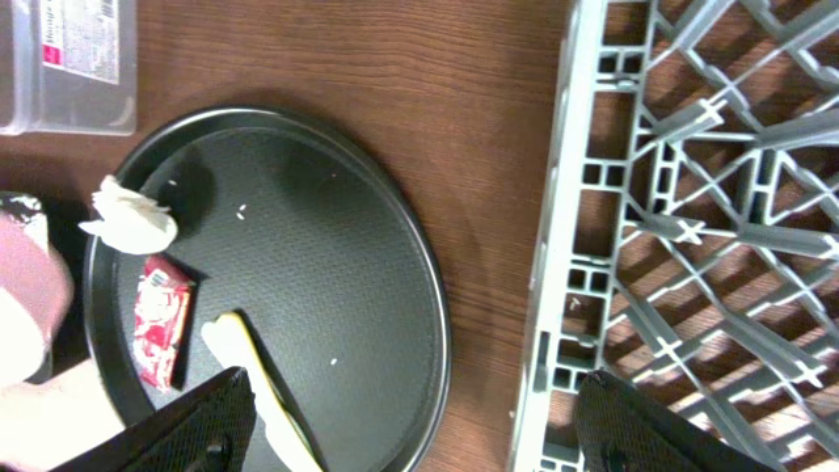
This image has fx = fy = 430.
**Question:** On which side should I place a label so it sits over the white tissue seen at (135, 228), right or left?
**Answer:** left

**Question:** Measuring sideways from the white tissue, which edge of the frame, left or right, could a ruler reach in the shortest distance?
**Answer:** left

